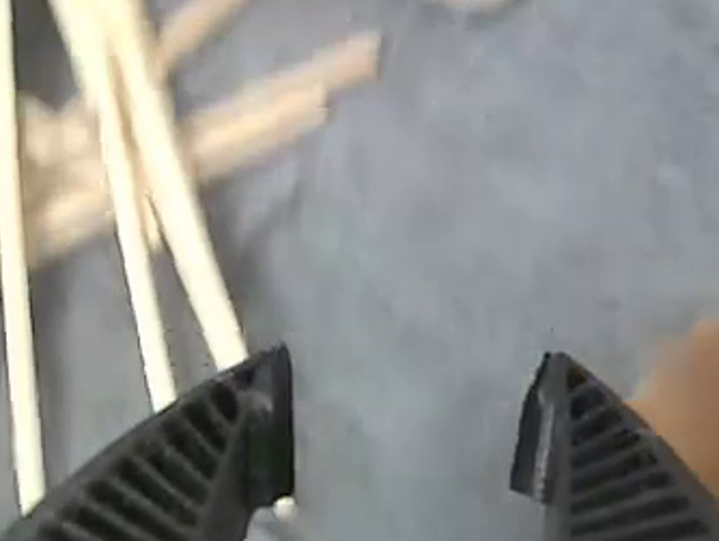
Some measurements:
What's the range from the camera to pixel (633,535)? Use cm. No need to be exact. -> ~10 cm
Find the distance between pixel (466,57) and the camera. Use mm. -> ~269 mm
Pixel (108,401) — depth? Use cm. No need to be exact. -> ~23 cm
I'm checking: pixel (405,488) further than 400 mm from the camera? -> No
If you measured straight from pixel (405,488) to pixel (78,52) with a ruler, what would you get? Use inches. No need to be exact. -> ~5 in
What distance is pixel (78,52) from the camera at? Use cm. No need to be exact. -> ~25 cm
